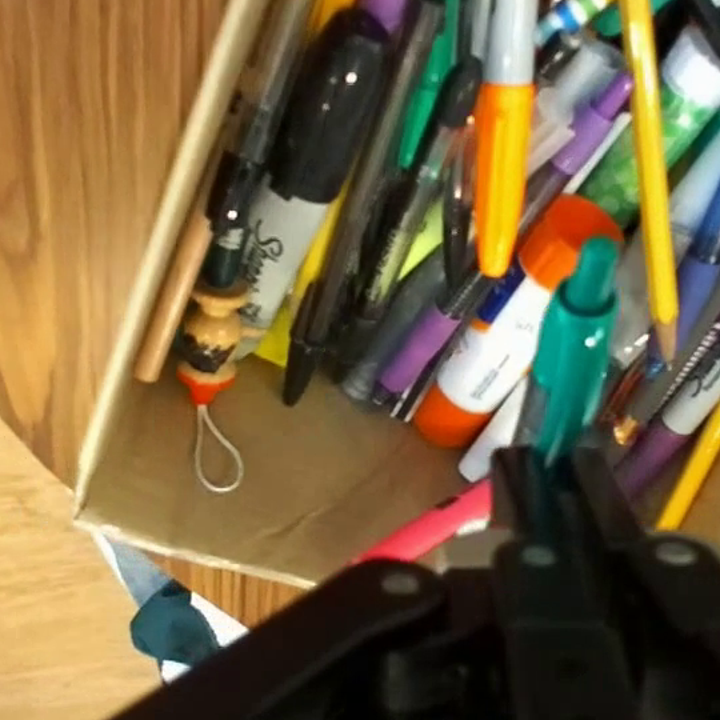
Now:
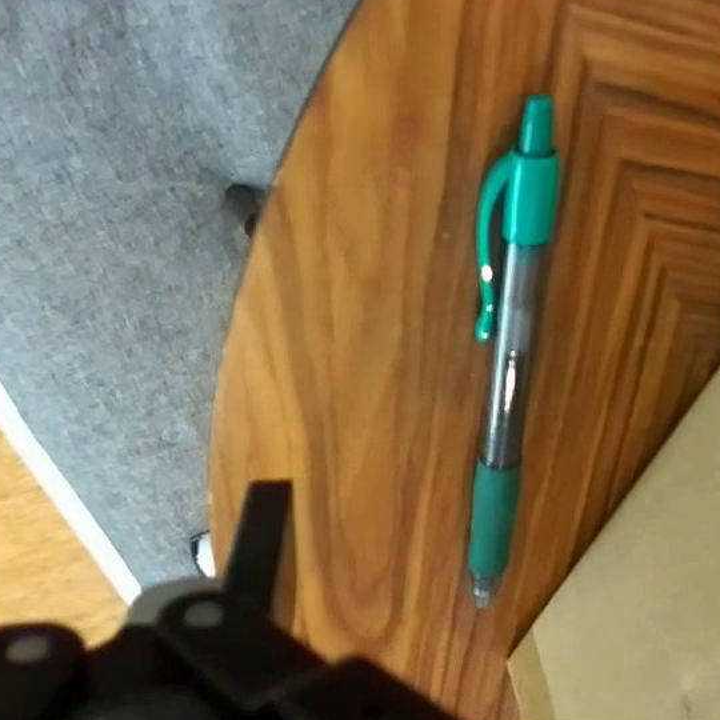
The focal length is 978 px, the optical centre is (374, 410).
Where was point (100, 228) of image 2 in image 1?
hidden
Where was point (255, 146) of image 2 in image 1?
out of view
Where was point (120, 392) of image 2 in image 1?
hidden
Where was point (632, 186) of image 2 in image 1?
out of view
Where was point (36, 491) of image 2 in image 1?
out of view
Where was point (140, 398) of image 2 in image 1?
hidden
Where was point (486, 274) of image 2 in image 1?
out of view
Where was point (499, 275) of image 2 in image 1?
out of view
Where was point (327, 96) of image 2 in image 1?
out of view
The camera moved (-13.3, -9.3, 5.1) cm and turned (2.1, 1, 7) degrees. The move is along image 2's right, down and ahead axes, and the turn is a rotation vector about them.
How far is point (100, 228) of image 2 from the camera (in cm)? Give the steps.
In image 1: hidden, so can't triangulate
Depth ≈ 71.1 cm
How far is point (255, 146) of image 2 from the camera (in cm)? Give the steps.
In image 1: out of view, so can't triangulate
Depth ≈ 69.0 cm
